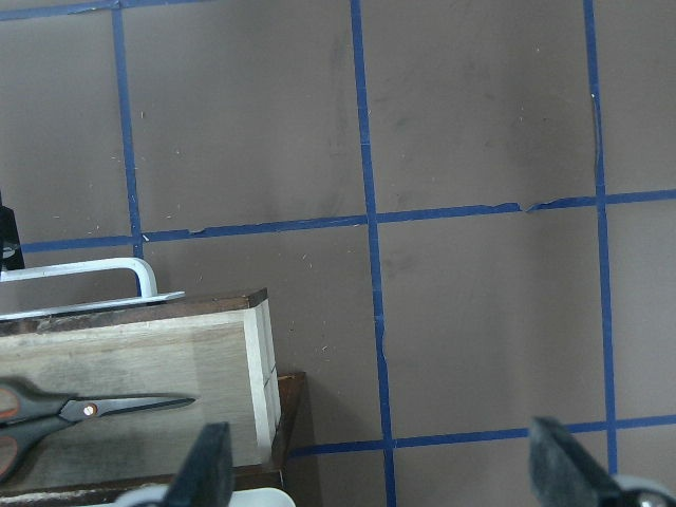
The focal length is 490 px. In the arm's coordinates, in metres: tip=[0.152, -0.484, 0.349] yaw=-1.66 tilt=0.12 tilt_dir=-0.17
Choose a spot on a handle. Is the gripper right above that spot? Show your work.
Handle: pixel (19, 437)
Spot straight below the gripper: (352, 314)
Gap right in the image ~ -0.257 m
Gap up in the image ~ -0.071 m
Image right, in the arm's axes = (cos(yaw), sin(yaw)) = (cos(-1.66), sin(-1.66)) = (-0.089, -0.996)
Image up, in the arm's axes = (-sin(yaw), cos(yaw)) = (0.996, -0.089)
Move = gap right * image right + gap up * image up = -0.257 * (-0.089, -0.996) + (-0.071) * (0.996, -0.089) = (-0.048, 0.262) m
New position = tip + move = (0.152, -0.484) + (-0.048, 0.262) = (0.104, -0.222) m
Distance to move = sqrt((-0.048)**2 + 0.262**2) = 0.266 m
Lined up (within 0.02 m)? 0.266 >= 0.02, so no
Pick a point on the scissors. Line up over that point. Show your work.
Scissors: pixel (32, 412)
Spot straight below the gripper: (352, 314)
Gap right in the image ~ -0.248 m
Gap up in the image ~ -0.052 m
Image right, in the arm's axes = (cos(yaw), sin(yaw)) = (cos(-1.66), sin(-1.66)) = (-0.089, -0.996)
Image up, in the arm's axes = (-sin(yaw), cos(yaw)) = (0.996, -0.089)
Move = gap right * image right + gap up * image up = -0.248 * (-0.089, -0.996) + (-0.052) * (0.996, -0.089) = (-0.030, 0.252) m
New position = tip + move = (0.152, -0.484) + (-0.030, 0.252) = (0.122, -0.232) m
Distance to move = sqrt((-0.030)**2 + 0.252**2) = 0.254 m
Lined up before the move (within 0.02 m)? 0.254 >= 0.02, so no
